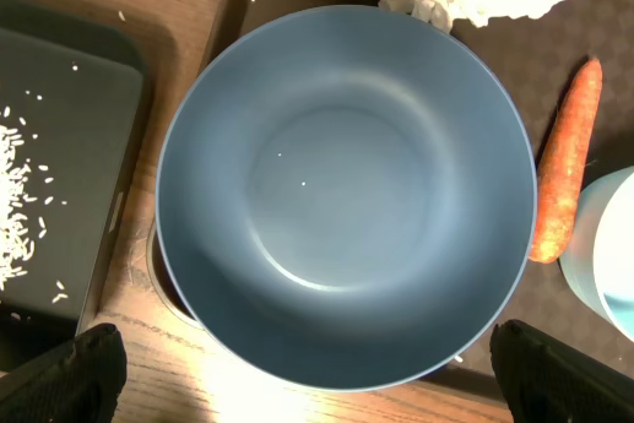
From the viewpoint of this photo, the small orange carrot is 24 centimeters away.
